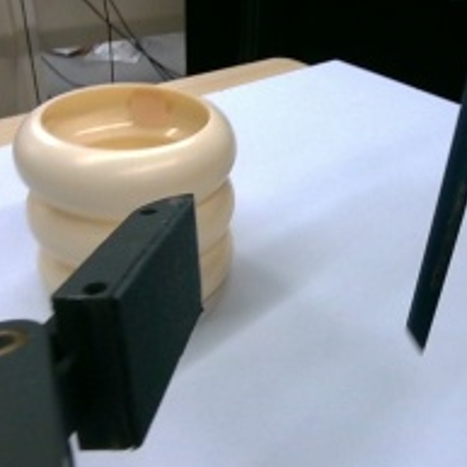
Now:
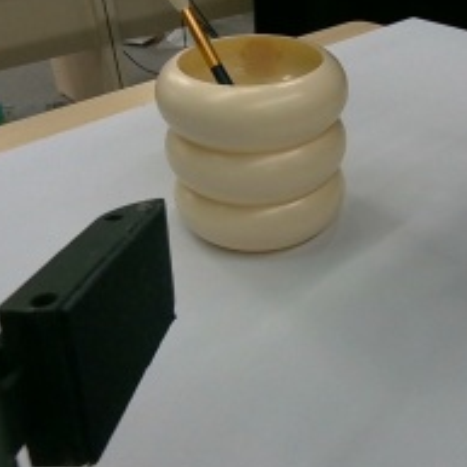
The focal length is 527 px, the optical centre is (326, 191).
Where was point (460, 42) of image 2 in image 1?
[380, 89]
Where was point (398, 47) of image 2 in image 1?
[317, 90]
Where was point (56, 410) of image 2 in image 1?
on the gripper
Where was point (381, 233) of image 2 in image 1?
[272, 302]
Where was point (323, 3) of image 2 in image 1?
[255, 31]
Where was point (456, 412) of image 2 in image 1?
out of view
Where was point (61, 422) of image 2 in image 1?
on the gripper
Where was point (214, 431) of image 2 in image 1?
out of view
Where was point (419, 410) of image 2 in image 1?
out of view
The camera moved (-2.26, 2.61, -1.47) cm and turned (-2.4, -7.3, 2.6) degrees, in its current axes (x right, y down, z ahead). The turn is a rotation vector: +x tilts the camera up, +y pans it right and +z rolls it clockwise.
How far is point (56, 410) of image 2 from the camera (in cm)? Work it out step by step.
Match in image 1: it moves with the camera, so can't triangulate
Estimated depth ≈ 6.8 cm
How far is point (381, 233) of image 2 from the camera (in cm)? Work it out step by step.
Match in image 1: (272, 302)
Lens distortion: small
Without the rotation = (272, 302) rotated by (2.4, 7.3, -2.6) degrees = (344, 279)
Parallax in y = 279 − 233 = 46 px
Pixels from centre = 279 − 191 = 88 px
Depth = (focal length × move down − pixels from centre × move ahead) / parallax = (527 × 2.61 − 88 × (-1.47)) / 46 = (1375.47 − (-129.36)) / 46 = 1504.83 / 46 = 32.7 cm
